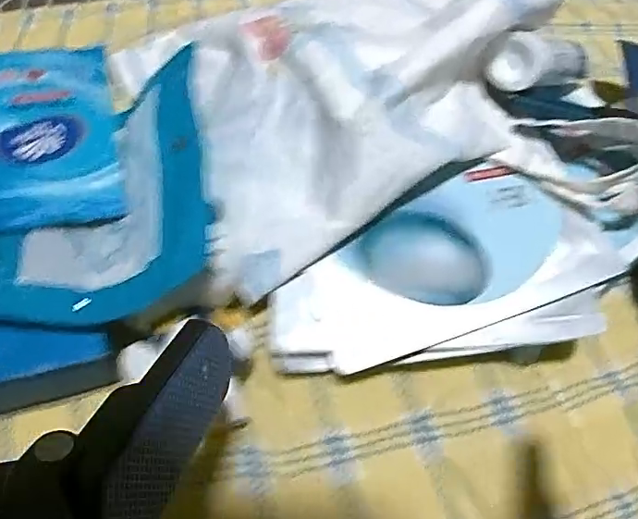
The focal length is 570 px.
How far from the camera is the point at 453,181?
21.0 cm

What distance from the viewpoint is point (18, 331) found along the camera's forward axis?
0.170 metres

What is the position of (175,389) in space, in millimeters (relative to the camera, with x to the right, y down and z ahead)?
(-26, 23, 97)

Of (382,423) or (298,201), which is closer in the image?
(382,423)

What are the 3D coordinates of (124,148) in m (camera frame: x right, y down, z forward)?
(-0.076, -0.039, 0.209)

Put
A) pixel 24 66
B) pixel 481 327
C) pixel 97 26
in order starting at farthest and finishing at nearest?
pixel 97 26
pixel 24 66
pixel 481 327

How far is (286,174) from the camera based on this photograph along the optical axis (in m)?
0.210

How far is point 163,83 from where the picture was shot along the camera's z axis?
0.202 meters

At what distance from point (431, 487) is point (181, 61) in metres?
0.171

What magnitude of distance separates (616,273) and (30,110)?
0.244 metres

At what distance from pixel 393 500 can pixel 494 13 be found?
0.585ft

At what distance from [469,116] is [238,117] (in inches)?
3.60

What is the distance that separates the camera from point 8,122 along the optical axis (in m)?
0.206

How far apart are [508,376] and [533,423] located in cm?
2.0

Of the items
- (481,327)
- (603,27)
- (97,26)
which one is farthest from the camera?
(603,27)

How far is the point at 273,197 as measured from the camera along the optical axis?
0.660ft

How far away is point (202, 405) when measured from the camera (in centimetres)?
10.7

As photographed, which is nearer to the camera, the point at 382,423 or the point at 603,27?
the point at 382,423

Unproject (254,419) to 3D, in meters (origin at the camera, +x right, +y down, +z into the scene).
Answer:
(-0.023, 0.053, 0.185)

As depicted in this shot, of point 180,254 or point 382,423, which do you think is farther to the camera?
point 382,423

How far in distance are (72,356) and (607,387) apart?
187 millimetres

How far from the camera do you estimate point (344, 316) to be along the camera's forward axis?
7.36 inches

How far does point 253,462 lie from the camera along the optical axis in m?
0.177
